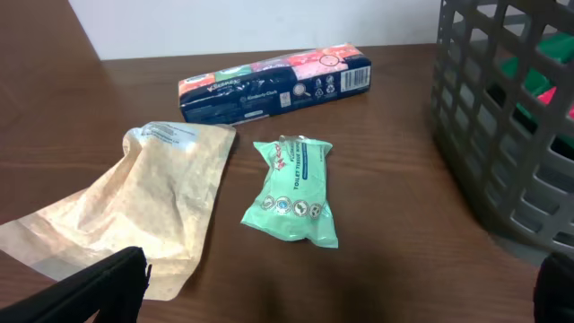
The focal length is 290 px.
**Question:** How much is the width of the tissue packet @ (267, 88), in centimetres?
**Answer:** ~7.7 centimetres

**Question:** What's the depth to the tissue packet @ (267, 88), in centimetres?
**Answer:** ~38.7 centimetres

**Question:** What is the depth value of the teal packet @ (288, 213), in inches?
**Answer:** ~9.7 inches

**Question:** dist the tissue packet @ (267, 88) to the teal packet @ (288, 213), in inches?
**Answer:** ~7.9 inches

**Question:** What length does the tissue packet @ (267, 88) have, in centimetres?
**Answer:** ~26.6 centimetres

